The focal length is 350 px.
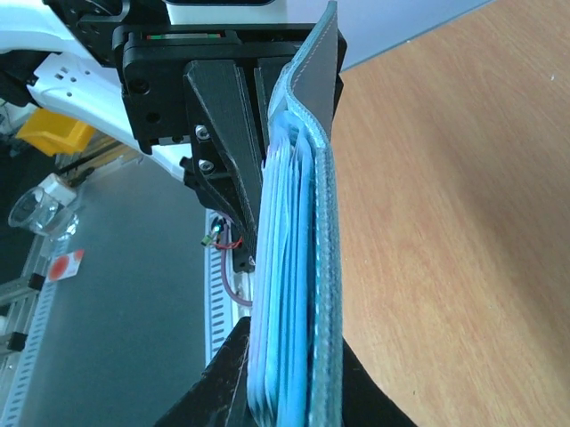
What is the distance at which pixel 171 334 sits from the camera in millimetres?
488

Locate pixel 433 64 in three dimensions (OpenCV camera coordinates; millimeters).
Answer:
(236, -229, 543)

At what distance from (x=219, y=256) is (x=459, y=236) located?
320 millimetres

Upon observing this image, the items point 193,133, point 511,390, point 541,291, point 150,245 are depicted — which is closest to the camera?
point 193,133

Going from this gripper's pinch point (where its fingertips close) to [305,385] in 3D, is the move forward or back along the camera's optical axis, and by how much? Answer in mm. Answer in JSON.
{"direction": "back", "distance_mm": 40}

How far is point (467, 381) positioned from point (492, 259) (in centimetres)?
12.6

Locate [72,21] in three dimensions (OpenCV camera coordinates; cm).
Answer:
(-14.1, -12.7, 23.2)

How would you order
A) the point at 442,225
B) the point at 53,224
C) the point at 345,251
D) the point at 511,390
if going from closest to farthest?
the point at 511,390 < the point at 442,225 < the point at 345,251 < the point at 53,224

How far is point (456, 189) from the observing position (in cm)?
42.2

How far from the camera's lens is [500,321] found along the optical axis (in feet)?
1.096

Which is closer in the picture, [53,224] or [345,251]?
[345,251]

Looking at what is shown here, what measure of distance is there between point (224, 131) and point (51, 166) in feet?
3.391

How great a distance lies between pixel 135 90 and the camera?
0.141 metres

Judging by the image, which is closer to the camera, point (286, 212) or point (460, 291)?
point (286, 212)

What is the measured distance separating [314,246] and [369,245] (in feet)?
1.257

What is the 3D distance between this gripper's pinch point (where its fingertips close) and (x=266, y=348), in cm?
3.8

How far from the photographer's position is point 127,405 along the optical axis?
45.8 centimetres

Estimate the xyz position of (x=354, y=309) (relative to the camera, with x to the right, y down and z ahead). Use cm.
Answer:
(8.3, 11.3, 40.1)

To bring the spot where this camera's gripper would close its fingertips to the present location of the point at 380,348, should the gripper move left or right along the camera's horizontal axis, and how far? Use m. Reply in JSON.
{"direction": "right", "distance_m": 0.103}

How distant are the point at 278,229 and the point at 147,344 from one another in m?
0.504

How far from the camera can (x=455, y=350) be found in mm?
338

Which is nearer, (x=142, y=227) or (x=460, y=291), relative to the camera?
(x=460, y=291)

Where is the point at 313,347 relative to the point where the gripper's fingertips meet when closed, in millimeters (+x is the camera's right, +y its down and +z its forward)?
(5, -11, -38)

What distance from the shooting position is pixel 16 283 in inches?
26.61

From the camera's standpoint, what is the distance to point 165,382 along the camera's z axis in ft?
1.481

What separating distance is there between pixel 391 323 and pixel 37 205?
2.266 feet

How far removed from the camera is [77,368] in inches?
20.79
